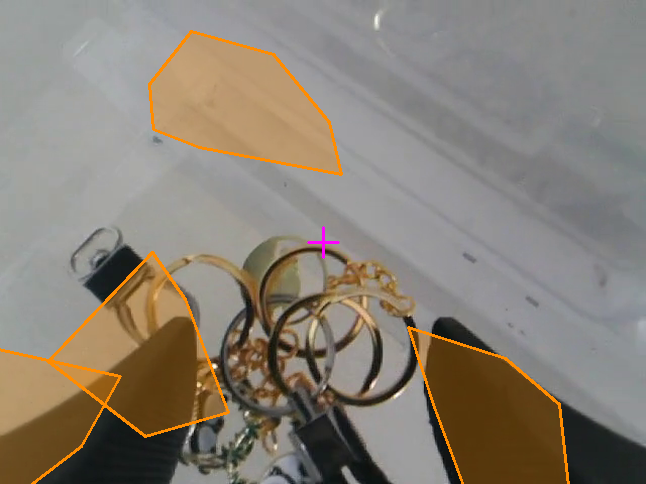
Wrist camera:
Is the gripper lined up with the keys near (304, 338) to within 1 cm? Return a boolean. False
